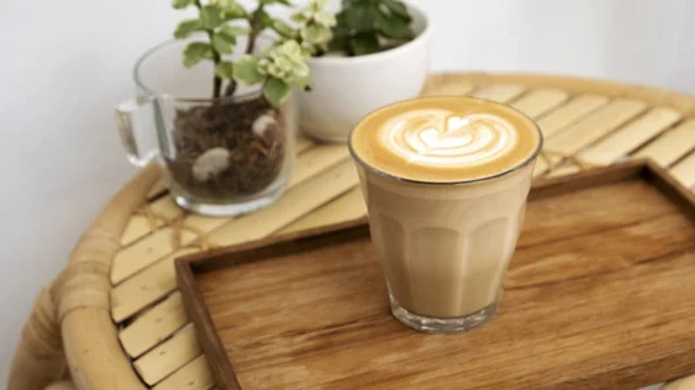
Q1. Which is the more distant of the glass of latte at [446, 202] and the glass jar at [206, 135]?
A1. Probably the glass jar.

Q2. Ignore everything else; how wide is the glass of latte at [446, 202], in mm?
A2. 70 mm

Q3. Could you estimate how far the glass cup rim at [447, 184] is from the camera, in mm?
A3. 565 mm, roughly.

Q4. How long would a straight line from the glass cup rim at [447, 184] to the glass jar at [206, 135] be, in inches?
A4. 7.5 in

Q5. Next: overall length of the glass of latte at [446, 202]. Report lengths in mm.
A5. Maybe 104 mm.

